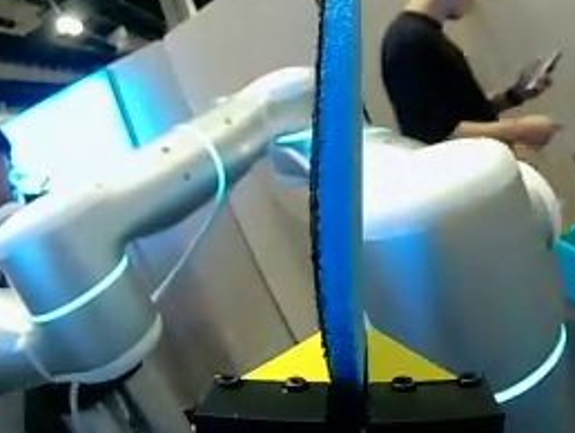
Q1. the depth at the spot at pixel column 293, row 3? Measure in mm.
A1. approx. 1649 mm

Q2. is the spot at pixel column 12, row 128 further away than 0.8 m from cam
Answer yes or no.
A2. yes

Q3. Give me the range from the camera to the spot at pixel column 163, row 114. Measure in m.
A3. approx. 2.081 m

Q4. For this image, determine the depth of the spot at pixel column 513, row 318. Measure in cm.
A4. approx. 19.4 cm

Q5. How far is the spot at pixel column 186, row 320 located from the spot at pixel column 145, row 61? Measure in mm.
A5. approx. 1225 mm

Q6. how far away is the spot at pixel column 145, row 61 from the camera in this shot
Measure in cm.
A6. approx. 203.7 cm

